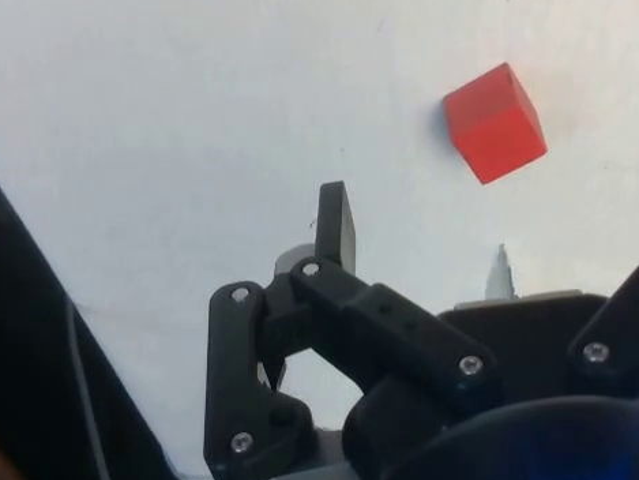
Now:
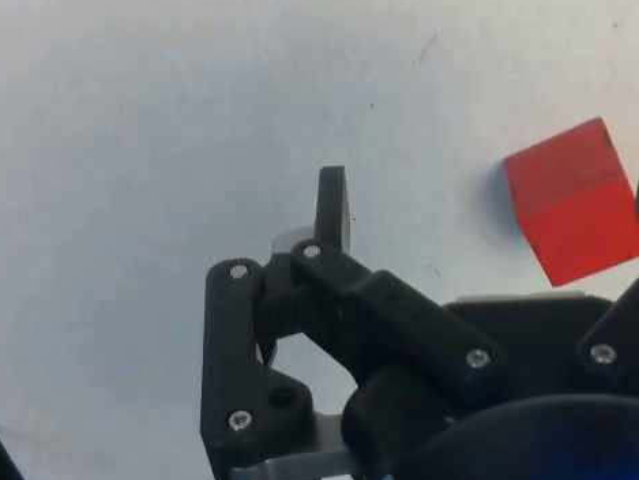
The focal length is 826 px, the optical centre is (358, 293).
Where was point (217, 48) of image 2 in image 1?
[236, 37]
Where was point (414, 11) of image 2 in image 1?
[369, 1]
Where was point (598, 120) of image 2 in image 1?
[505, 64]
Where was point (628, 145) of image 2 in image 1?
[527, 79]
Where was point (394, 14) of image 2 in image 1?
[355, 4]
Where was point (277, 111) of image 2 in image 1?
[281, 77]
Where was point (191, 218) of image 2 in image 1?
[226, 158]
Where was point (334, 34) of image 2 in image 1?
[315, 21]
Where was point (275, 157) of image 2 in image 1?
[282, 109]
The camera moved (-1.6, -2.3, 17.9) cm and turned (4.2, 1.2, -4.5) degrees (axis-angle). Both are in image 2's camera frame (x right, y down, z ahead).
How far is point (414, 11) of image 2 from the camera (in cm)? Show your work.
Same point in image 1: (369, 1)
Lens distortion: small
Without the rotation = (369, 1) rotated by (-4.2, -1.2, 4.5) degrees = (372, 69)
Shift in y = 69 - 11 = 58 px
Pixels from centre = 69 - 293 = -224 px
Depth = (focal length * move down - pixels from centre * move ahead) / shift = (826 * (-2.3) - (-224) * 17.9) / 58 = (-1899.8 - (-4009.6)) / 58 = 2109.8 / 58 = 36.4 cm
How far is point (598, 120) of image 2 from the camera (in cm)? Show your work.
Same point in image 1: (505, 64)
Lens distortion: small
Without the rotation = (505, 64) rotated by (-4.2, -1.2, 4.5) degrees = (500, 140)
Shift in x = 500 - 598 = -98 px
Pixels from centre = 500 - 358 = 142 px
Depth = (focal length * move right - pixels from centre * move ahead) / shift = (826 * (-1.6) - 142 * 17.9) / (-98) = (-1321.6 - 2541.8) / (-98) = -3863.4 / (-98) = 39.4 cm
